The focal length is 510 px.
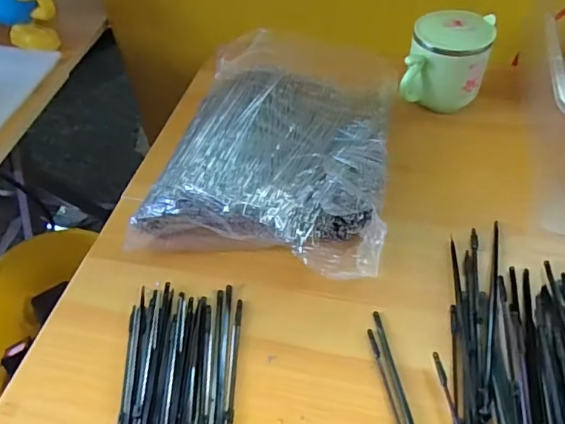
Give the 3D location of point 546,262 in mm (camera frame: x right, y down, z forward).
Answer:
(214, 41, 409)

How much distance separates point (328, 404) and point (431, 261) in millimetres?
146

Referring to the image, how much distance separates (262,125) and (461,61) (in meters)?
0.215

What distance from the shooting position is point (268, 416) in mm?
346

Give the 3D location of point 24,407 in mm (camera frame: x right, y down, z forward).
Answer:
(-185, 140, 362)

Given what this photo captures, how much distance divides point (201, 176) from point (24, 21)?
41.4 cm

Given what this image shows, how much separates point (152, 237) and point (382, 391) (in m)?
0.225

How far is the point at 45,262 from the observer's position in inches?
27.58

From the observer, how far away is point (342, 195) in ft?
1.349

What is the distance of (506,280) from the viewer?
1.318ft

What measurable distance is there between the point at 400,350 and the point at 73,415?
0.784 feet

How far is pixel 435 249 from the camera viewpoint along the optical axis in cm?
42.4

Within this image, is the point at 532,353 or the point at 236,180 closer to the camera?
the point at 532,353

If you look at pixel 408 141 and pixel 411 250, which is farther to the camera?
pixel 408 141

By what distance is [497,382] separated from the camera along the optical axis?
1.132 feet

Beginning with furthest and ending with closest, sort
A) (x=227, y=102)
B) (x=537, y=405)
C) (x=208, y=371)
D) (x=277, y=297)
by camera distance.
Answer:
(x=227, y=102) > (x=277, y=297) > (x=208, y=371) > (x=537, y=405)

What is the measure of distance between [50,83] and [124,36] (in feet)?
0.408

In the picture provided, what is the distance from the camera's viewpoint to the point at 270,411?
348 mm

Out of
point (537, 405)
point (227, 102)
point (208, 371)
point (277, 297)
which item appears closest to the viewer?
point (537, 405)

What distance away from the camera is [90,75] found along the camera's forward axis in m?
1.680

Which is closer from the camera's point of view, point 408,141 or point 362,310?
point 362,310

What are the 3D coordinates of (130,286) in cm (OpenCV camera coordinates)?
(-12.4, 6.1, 41.3)

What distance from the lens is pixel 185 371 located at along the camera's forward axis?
366mm
